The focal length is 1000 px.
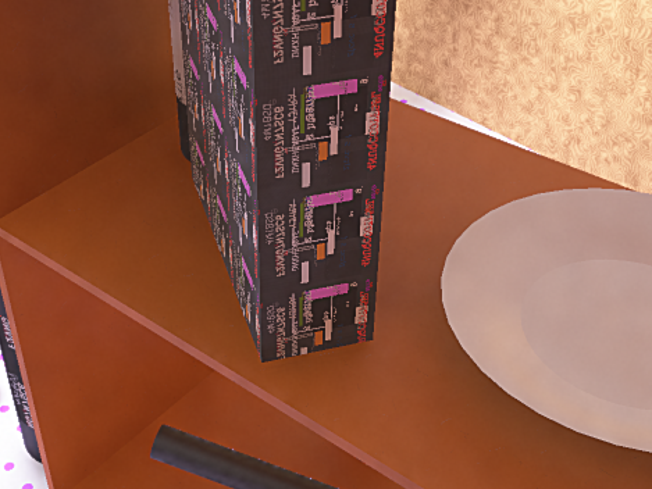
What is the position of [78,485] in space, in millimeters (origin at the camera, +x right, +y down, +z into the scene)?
(-181, 177, 720)

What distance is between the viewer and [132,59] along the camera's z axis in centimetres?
59.0

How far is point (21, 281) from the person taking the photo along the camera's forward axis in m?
0.588

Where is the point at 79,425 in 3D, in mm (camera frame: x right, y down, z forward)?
(-174, 128, 694)

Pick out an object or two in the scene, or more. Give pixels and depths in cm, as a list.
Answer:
- box (288, 109): 38.8 cm
- plate (647, 322): 49.4 cm

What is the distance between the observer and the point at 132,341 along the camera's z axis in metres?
0.705

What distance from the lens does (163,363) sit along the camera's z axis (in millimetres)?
749

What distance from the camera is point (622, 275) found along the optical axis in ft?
1.710

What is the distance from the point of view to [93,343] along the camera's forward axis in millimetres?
670

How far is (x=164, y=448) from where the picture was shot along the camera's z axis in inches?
23.50

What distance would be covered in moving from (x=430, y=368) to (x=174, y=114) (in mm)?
267

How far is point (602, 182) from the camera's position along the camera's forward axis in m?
0.593

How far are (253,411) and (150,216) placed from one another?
27.0 cm

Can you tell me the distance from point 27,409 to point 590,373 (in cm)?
41.7
